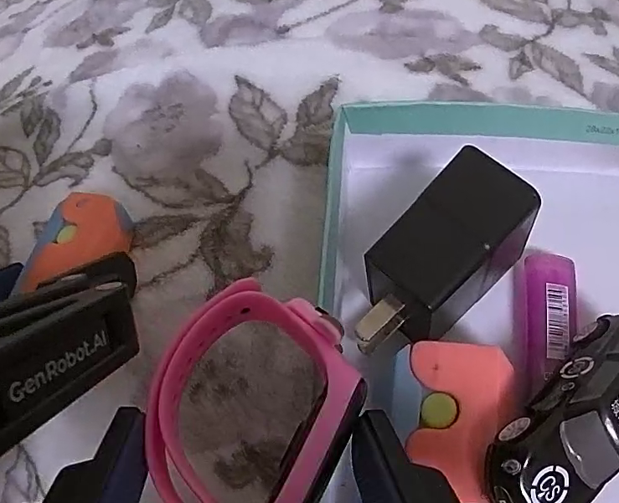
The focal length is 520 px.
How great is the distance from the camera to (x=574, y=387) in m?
0.120

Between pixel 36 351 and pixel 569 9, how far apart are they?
0.315 m

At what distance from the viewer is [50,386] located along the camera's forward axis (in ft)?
0.300

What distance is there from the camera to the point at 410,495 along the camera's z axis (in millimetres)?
84

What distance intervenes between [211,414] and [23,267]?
0.099m

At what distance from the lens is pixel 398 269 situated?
0.139 m

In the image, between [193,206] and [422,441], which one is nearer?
[422,441]

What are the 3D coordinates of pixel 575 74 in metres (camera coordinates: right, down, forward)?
(0.136, -0.090, 0.226)

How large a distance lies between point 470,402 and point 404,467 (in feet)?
0.158

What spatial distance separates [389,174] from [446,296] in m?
0.079

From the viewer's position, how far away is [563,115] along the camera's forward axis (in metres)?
0.177

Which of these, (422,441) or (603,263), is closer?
(422,441)

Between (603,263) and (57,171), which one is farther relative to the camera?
(57,171)

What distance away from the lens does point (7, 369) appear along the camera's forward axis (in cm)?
8.1

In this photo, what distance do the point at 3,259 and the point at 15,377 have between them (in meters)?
0.154

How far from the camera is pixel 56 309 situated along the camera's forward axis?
0.105 metres

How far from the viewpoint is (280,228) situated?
0.649 ft

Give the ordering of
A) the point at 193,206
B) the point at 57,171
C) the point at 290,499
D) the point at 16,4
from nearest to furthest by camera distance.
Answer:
1. the point at 290,499
2. the point at 193,206
3. the point at 57,171
4. the point at 16,4

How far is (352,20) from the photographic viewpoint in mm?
263

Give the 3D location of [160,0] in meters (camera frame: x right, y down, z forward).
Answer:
(-0.095, -0.171, 0.307)

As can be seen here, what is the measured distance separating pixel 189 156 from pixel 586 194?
0.560ft

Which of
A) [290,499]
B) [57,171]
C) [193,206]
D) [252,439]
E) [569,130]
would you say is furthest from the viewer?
[57,171]

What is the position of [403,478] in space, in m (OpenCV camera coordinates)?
(0.018, 0.042, 0.089)
